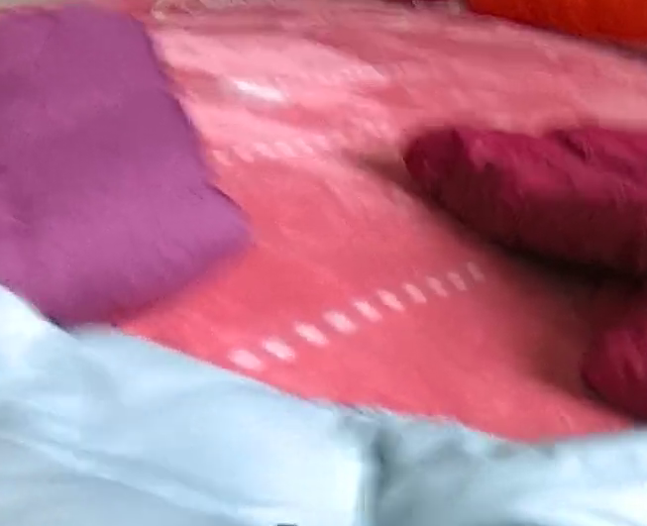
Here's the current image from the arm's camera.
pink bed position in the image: (349, 147)
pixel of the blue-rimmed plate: Not in this picture.
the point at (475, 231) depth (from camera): 40.4cm.
